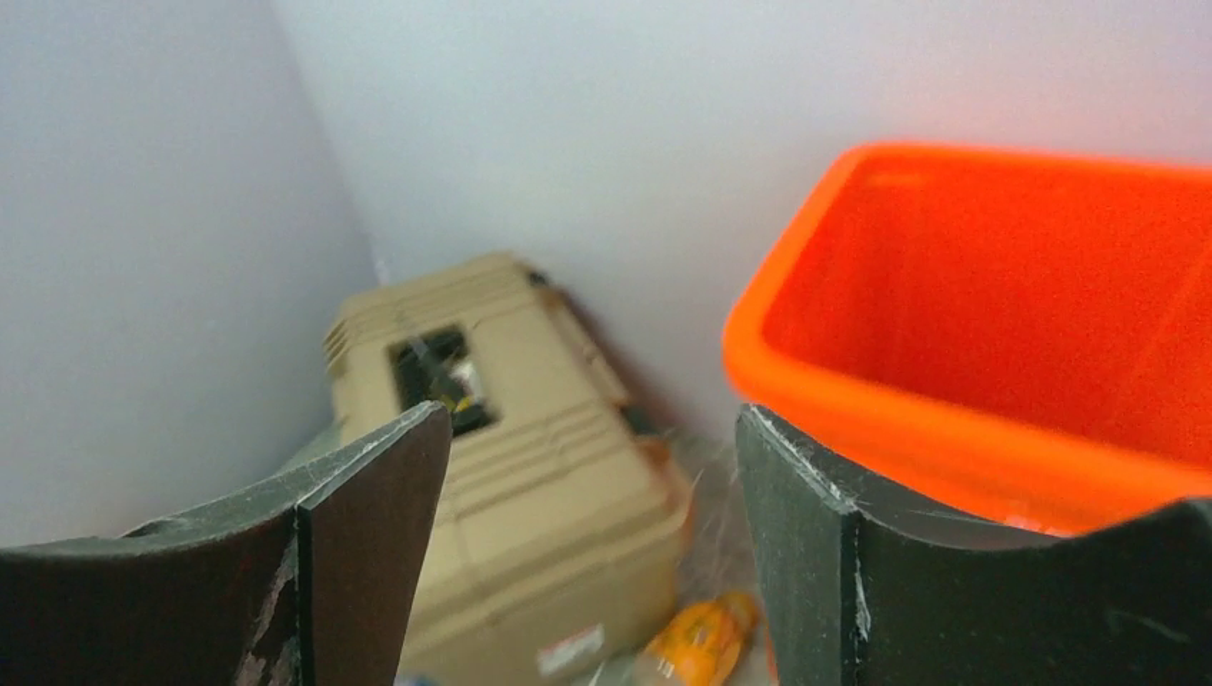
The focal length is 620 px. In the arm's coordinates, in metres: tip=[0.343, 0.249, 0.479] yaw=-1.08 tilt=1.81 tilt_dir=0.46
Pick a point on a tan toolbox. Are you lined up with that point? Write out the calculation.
Tan toolbox: pixel (562, 528)
Where the gripper would land if lowered straight down: below the image
Gap right in the image ≈ -0.065 m
Gap up in the image ≈ 0.159 m
Image right, in the arm's axes = (cos(yaw), sin(yaw)) = (cos(-1.08), sin(-1.08)) = (0.471, -0.882)
Image up, in the arm's axes = (-sin(yaw), cos(yaw)) = (0.882, 0.471)
Move = gap right × image right + gap up × image up = -0.065 × (0.471, -0.882) + 0.159 × (0.882, 0.471) = (0.110, 0.132) m
Target = tip + move = (0.343, 0.249) + (0.110, 0.132) = (0.453, 0.381) m
Length of the move = √(0.110² + 0.132²) = 0.172 m
Lined up (within 0.02 m)? 0.172 ≥ 0.02, so no
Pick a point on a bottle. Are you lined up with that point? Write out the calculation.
Bottle: pixel (692, 653)
Where the gripper would land if lowered straight down: below the image
Gap right in the image ≈ 0.016 m
Gap up in the image ≈ 0.139 m
Image right, in the arm's axes = (cos(yaw), sin(yaw)) = (cos(-1.08), sin(-1.08)) = (0.471, -0.882)
Image up, in the arm's axes = (-sin(yaw), cos(yaw)) = (0.882, 0.471)
Move = gap right × image right + gap up × image up = 0.016 × (0.471, -0.882) + 0.139 × (0.882, 0.471) = (0.130, 0.051) m
Target = tip + move = (0.343, 0.249) + (0.130, 0.051) = (0.473, 0.300) m
Length of the move = √(0.130² + 0.051²) = 0.140 m
Lined up (within 0.02 m)? 0.140 ≥ 0.02, so no
